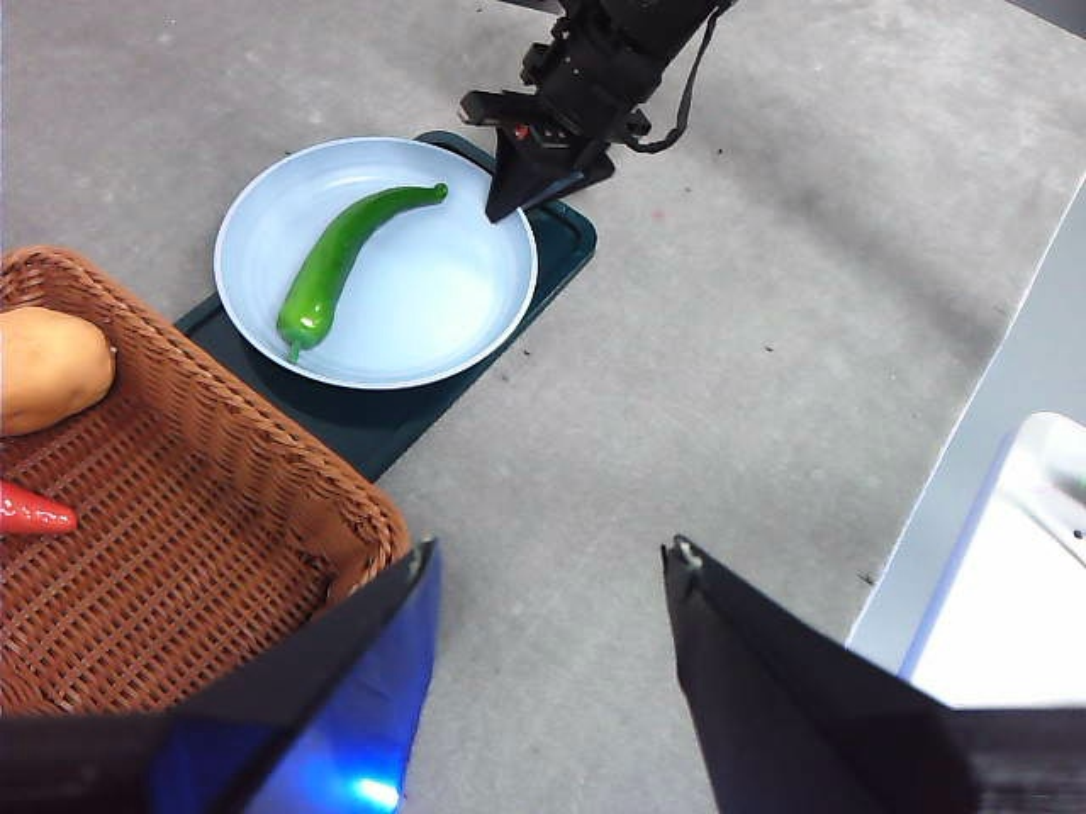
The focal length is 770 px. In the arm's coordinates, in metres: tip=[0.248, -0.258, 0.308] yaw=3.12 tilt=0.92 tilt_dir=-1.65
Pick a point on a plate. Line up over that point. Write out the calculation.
Plate: pixel (433, 304)
Spot straight below the gripper: (518, 776)
Offset right in the image ≈ -0.061 m
Offset up in the image ≈ 0.282 m
Image right, in the arm's axes = (cos(yaw), sin(yaw)) = (cos(3.12), sin(3.12)) = (-1.000, 0.022)
Image up, in the arm's axes = (-sin(yaw), cos(yaw)) = (-0.022, -1.000)
Move = offset right * image right + offset up * image up = -0.061 * (-1.000, 0.022) + 0.282 * (-0.022, -1.000) = (0.055, -0.283) m
New position = tip + move = (0.248, -0.258) + (0.055, -0.283) = (0.303, -0.541) m
Length of the move = sqrt(0.055^2 + (-0.283)^2) = 0.288 m
Lined up before moving (within 0.02 m)? 0.288 >= 0.02, so no
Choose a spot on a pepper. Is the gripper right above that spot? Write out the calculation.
Pepper: pixel (341, 263)
Spot straight below the gripper: (518, 776)
Offset right in the image ≈ -0.119 m
Offset up in the image ≈ 0.296 m
Image right, in the arm's axes = (cos(yaw), sin(yaw)) = (cos(3.12), sin(3.12)) = (-1.000, 0.022)
Image up, in the arm's axes = (-sin(yaw), cos(yaw)) = (-0.022, -1.000)
Move = offset right * image right + offset up * image up = -0.119 * (-1.000, 0.022) + 0.296 * (-0.022, -1.000) = (0.112, -0.299) m
New position = tip + move = (0.248, -0.258) + (0.112, -0.299) = (0.360, -0.557) m
Length of the move = sqrt(0.112^2 + (-0.299)^2) = 0.319 m
Lined up (within 0.02 m)? 0.319 >= 0.02, so no
